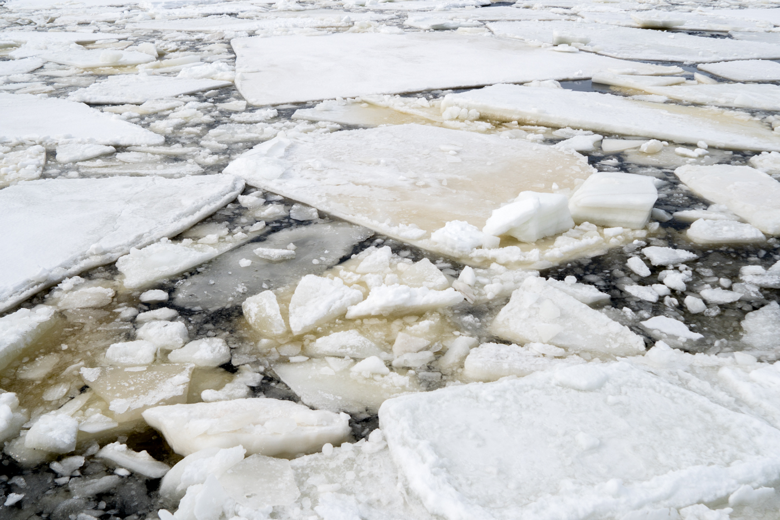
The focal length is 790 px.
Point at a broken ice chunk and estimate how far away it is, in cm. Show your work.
Position in the image: (248, 426)
Edges: (144, 418), (349, 430)
Size in pixels = sqrt((349 - 144)**2 + (430 - 418)**2) = 205 px
Actual size ~ 84.9 cm
Distance = focal length * actual size / size in pixels = 790 * 84.9 / 205 = 327.2 cm
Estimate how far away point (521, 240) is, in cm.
439.2
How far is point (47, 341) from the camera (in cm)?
371.8
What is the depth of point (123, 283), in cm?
407.6
